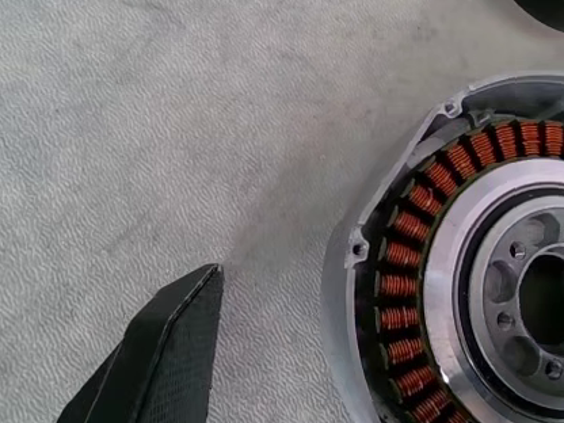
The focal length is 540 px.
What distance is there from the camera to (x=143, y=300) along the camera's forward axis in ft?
0.346

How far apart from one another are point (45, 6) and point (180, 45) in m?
0.028

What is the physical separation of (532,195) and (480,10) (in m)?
0.062

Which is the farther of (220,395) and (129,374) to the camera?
(220,395)

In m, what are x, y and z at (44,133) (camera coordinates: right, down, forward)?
(-0.047, -0.015, 0.110)

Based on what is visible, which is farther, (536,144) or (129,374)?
(536,144)

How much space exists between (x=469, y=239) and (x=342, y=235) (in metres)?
0.025

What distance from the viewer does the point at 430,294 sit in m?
0.098

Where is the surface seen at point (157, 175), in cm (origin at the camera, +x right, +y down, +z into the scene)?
(-2.5, -0.7, 11.2)

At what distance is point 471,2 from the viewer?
138 millimetres

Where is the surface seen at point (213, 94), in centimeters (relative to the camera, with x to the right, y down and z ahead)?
(-1.5, -2.6, 11.8)

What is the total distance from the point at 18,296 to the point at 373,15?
0.099 m

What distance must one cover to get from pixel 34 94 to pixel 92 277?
0.039m

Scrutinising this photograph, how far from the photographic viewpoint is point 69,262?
0.105 metres

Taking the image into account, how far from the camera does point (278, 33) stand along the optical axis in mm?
124

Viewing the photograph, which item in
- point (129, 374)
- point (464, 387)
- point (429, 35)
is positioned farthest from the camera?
point (429, 35)

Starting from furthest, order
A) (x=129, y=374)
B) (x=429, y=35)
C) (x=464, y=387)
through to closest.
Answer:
(x=429, y=35) > (x=464, y=387) > (x=129, y=374)

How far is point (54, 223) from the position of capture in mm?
106

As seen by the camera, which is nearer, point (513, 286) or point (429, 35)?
point (513, 286)

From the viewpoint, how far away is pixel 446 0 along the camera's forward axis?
0.136m

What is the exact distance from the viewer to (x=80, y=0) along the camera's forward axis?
0.117 meters

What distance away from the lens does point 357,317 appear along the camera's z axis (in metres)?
0.101
